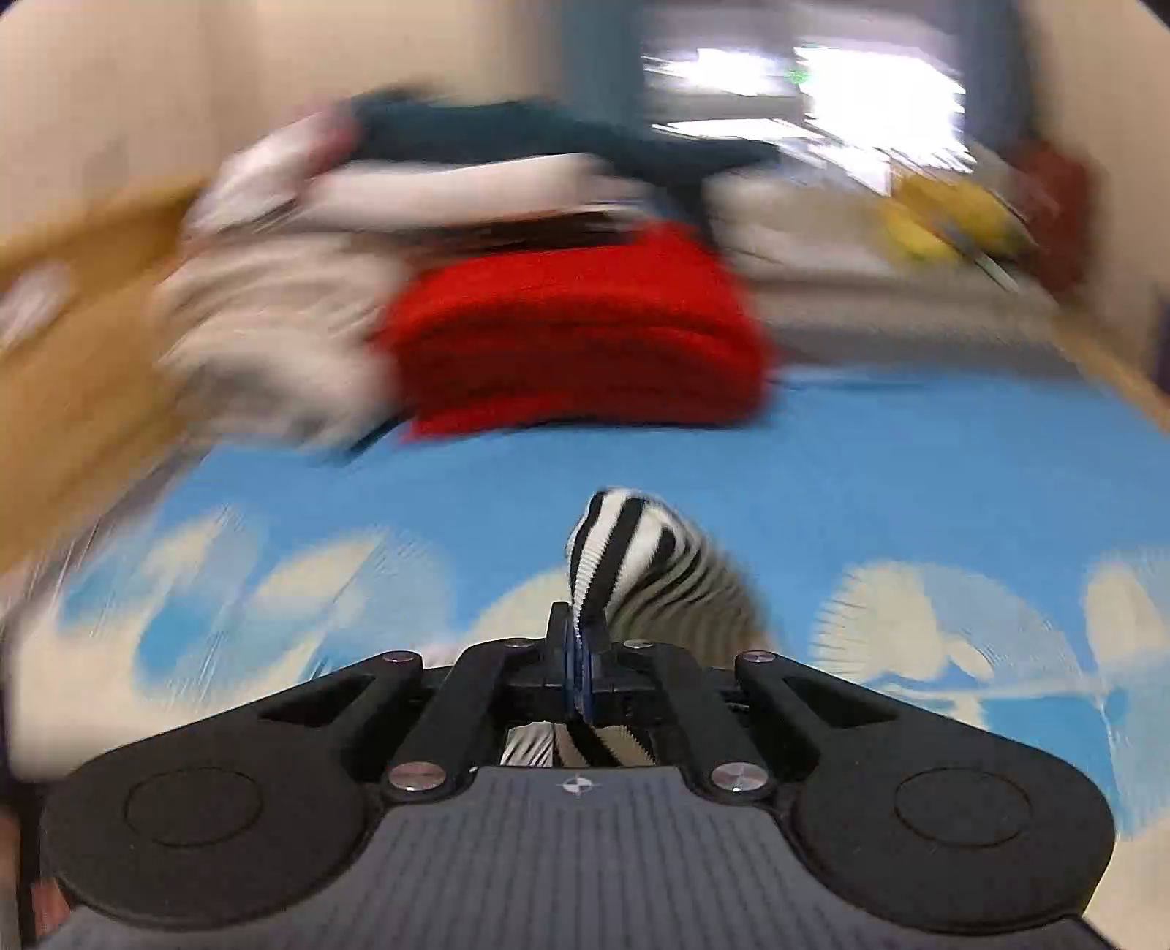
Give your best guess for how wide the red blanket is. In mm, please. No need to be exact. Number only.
251

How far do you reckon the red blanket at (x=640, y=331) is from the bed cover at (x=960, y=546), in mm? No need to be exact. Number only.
478

